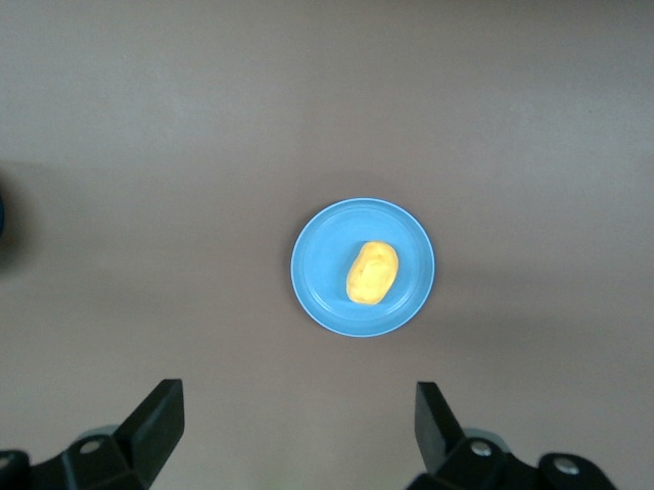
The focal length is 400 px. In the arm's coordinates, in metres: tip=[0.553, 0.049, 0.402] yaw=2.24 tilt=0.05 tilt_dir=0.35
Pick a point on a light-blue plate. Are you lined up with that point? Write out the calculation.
Light-blue plate: at (330, 242)
Where the gripper would land: (323, 242)
Error right in the image ≈ 0.010 m
Error up in the image ≈ 0.000 m
Image right, in the arm's axes = (cos(yaw), sin(yaw)) = (cos(2.24), sin(2.24)) = (-0.620, 0.784)
Image up, in the arm's axes = (-sin(yaw), cos(yaw)) = (-0.784, -0.620)
Move = error right × image right + error up × image up = 0.010 × (-0.620, 0.784) + 0.000 × (-0.784, -0.620) = (-0.006, 0.008) m
Target = tip + move = (0.553, 0.049) + (-0.006, 0.008) = (0.547, 0.057) m
Distance to move = √((-0.006)² + 0.008²) = 0.010 m
Lined up (within 0.02 m)? 0.010 < 0.02, so yes
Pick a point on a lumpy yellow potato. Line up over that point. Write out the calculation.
Lumpy yellow potato: at (371, 278)
Where the gripper would land: (323, 242)
Error right in the image ≈ 0.063 m
Error up in the image ≈ -0.041 m
Image right, in the arm's axes = (cos(yaw), sin(yaw)) = (cos(2.24), sin(2.24)) = (-0.620, 0.784)
Image up, in the arm's axes = (-sin(yaw), cos(yaw)) = (-0.784, -0.620)
Move = error right × image right + error up × image up = 0.063 × (-0.620, 0.784) + (-0.041) × (-0.784, -0.620) = (-0.007, 0.075) m
Target = tip + move = (0.553, 0.049) + (-0.007, 0.075) = (0.546, 0.124) m
Distance to move = √((-0.007)² + 0.075²) = 0.075 m
Already lined up (within 0.02 m)? 0.075 ≥ 0.02, so no
